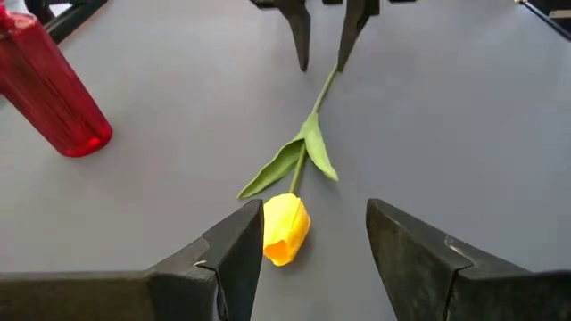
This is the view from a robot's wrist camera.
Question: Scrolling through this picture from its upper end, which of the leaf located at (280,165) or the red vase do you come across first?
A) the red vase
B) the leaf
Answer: A

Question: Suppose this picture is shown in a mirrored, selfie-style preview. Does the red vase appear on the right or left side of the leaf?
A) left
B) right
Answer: B

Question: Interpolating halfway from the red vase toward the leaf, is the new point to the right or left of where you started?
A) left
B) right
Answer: B

